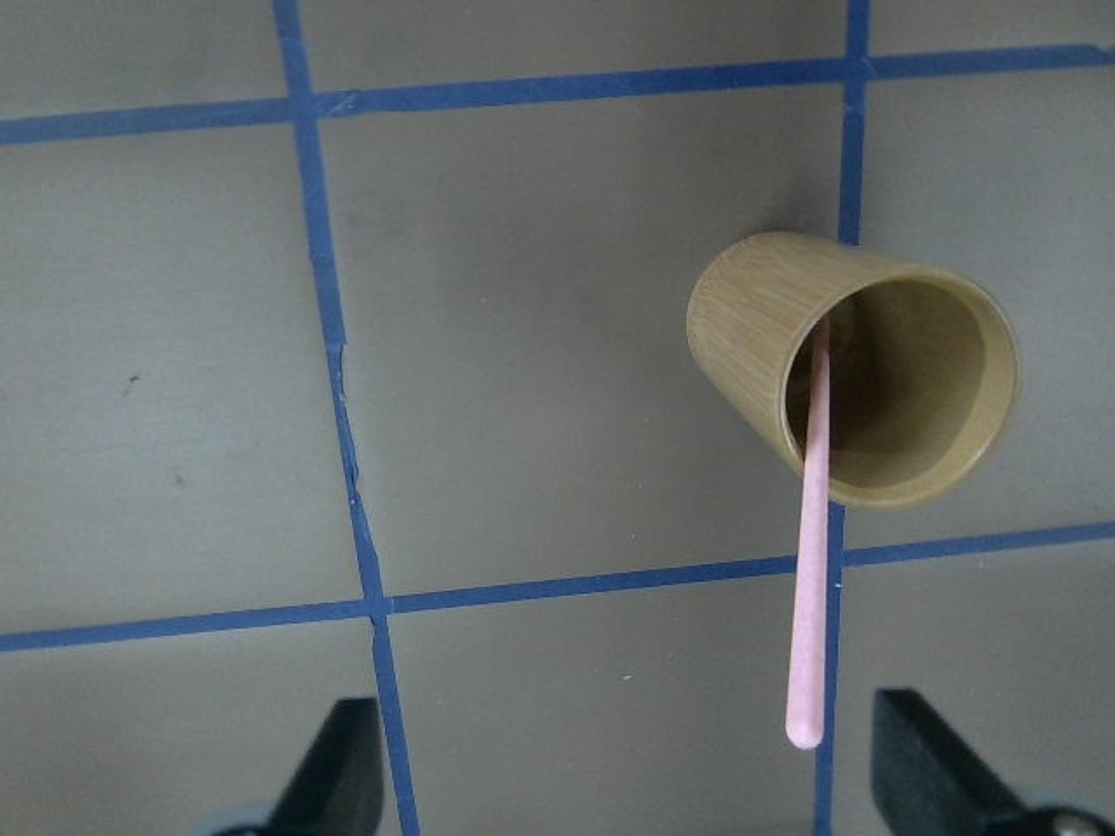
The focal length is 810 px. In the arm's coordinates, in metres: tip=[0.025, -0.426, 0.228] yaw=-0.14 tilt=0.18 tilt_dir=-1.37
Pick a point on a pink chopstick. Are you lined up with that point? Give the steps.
Pink chopstick: at (807, 643)
Going straight down, the gripper lands at: (557, 412)
Error right in the picture: about 0.057 m
Error up in the picture: about -0.016 m
Picture right, in the arm's axes = (cos(yaw), sin(yaw)) = (cos(-0.14), sin(-0.14)) = (0.990, -0.140)
Picture up, in the arm's axes = (-sin(yaw), cos(yaw)) = (0.140, 0.990)
Move = error right * picture right + error up * picture up = 0.057 * (0.990, -0.140) + (-0.016) * (0.140, 0.990) = (0.054, -0.024) m
New position = tip + move = (0.025, -0.426) + (0.054, -0.024) = (0.079, -0.450) m
Length of the move = sqrt(0.054^2 + (-0.024)^2) = 0.059 m
Lined up (within 0.02 m)? 0.059 >= 0.02, so no
